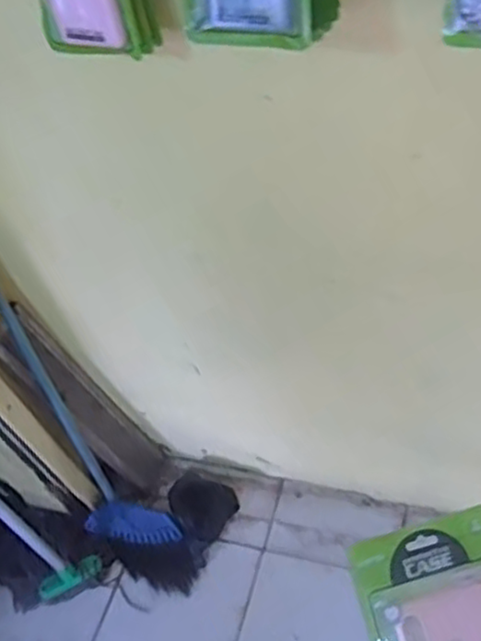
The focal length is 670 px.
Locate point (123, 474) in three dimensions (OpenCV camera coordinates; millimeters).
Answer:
(-257, 346, 1613)

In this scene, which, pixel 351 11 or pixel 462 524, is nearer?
pixel 462 524

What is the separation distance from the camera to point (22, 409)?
53.32 inches

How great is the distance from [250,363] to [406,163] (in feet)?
1.99

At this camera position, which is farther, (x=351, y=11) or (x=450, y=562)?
(x=351, y=11)

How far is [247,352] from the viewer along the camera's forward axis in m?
1.29

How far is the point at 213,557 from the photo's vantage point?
155.4 centimetres

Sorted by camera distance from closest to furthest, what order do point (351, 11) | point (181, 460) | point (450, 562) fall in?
point (450, 562)
point (351, 11)
point (181, 460)

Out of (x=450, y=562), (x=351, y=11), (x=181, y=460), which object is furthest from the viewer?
(x=181, y=460)

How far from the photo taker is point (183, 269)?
113.9 centimetres

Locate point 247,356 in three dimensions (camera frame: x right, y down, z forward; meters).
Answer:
(0.018, 0.066, 1.301)

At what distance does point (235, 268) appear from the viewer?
1.11 m

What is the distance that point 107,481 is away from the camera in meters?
1.58

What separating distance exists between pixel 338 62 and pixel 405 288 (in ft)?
1.40

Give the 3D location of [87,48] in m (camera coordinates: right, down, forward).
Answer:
(-0.154, -0.282, 0.700)

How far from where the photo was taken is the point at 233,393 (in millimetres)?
1403

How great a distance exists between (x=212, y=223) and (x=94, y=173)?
182mm

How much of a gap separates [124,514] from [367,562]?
1173 millimetres

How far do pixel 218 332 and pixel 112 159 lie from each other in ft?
1.36

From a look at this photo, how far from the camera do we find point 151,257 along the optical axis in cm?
113.8

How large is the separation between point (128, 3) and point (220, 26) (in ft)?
0.49

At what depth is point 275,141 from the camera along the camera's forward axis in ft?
2.74
